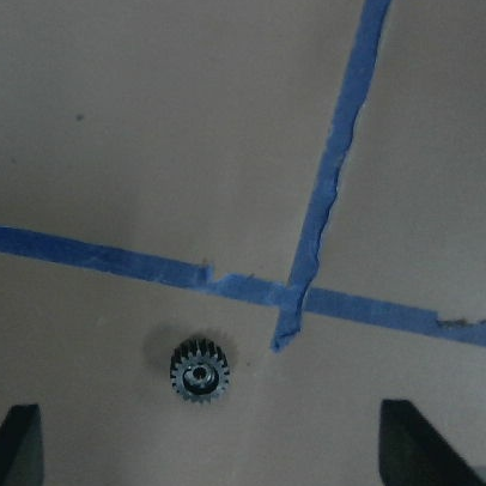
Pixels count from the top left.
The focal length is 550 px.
- Teleop check — nudging the hand 0.88 inches forward, would it still be short of the small black toothed bearing gear?
= Yes
